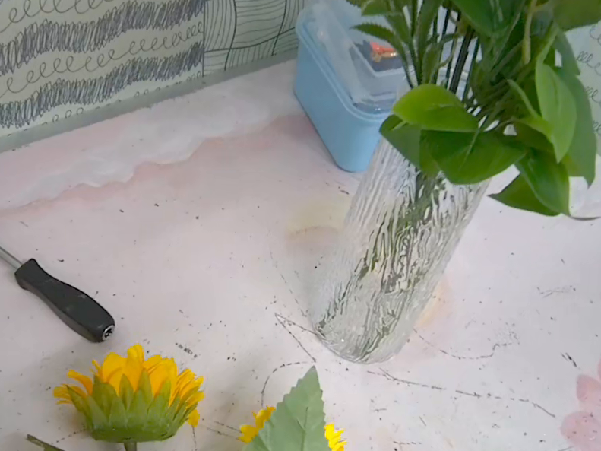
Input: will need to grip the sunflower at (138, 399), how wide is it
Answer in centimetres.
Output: Looks like 7.0 cm.
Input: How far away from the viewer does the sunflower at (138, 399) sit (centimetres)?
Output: Maybe 31.1 cm.
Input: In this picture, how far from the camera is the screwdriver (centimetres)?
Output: Depth: 37.5 cm.
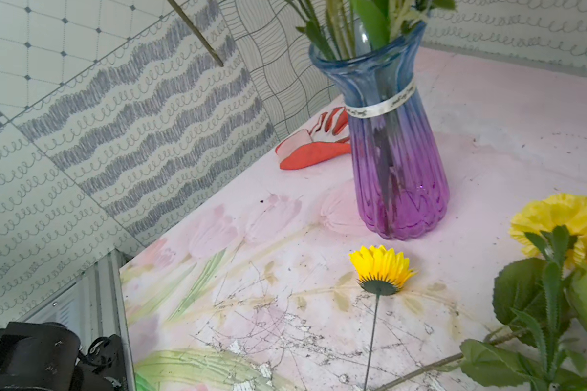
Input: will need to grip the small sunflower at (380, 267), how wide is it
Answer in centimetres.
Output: Looks like 5.5 cm.
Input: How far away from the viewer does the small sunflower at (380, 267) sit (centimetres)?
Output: Maybe 33.7 cm.
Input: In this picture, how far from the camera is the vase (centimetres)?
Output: Depth: 33.2 cm.
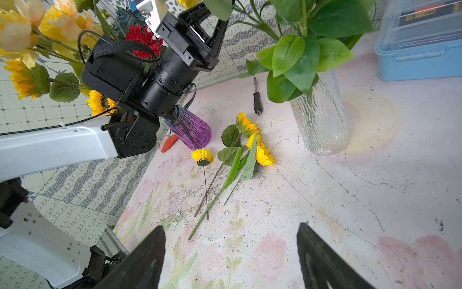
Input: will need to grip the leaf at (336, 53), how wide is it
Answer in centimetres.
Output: Looks like 3.4 cm.
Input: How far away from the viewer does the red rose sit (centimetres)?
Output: Maybe 32.4 cm.
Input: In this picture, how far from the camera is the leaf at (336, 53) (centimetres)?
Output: Depth: 17.4 cm.
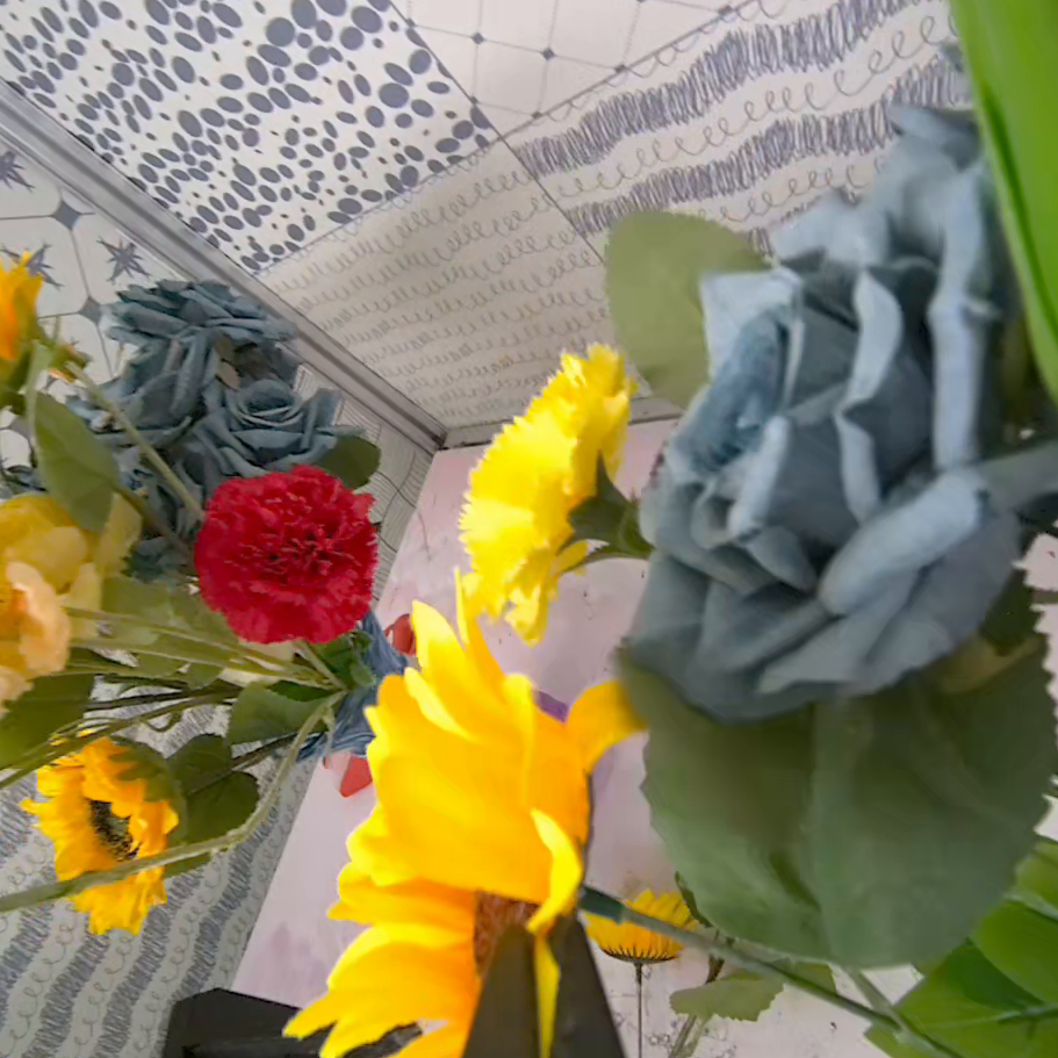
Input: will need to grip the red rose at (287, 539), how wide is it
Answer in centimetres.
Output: Looks like 7.1 cm.
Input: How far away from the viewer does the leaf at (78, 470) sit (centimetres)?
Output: Maybe 32.6 cm.
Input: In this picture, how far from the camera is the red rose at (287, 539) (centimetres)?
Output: Depth: 30.2 cm.
